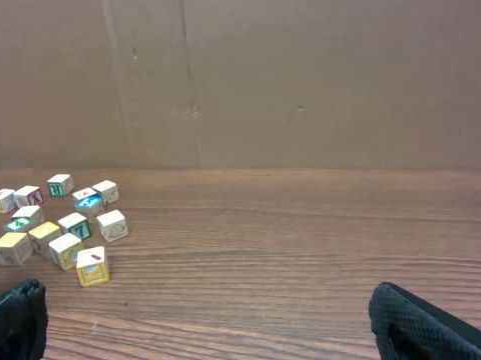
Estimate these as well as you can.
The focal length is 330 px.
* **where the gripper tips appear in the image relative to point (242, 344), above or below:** Above.
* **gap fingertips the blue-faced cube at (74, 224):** 39.5 centimeters.
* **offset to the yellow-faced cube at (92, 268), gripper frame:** Left 13.9 centimeters, down 17.2 centimeters and forward 21.7 centimeters.
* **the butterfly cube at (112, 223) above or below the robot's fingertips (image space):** Above.
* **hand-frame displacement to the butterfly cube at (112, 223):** Left 14.1 centimeters, down 16.7 centimeters and forward 30.2 centimeters.
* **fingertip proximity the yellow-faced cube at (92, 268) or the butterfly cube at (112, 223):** The yellow-faced cube.
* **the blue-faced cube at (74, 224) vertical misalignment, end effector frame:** Down 16.8 centimeters.
